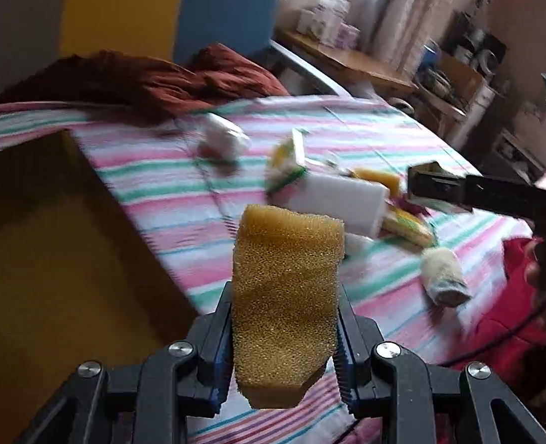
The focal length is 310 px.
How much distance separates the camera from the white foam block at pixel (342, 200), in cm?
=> 31.6
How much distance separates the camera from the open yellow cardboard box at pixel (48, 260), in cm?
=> 22.0
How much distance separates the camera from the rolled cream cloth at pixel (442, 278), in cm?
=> 29.9
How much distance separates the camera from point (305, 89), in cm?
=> 155.0
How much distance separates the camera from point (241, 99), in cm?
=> 51.5
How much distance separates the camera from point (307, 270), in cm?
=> 9.9
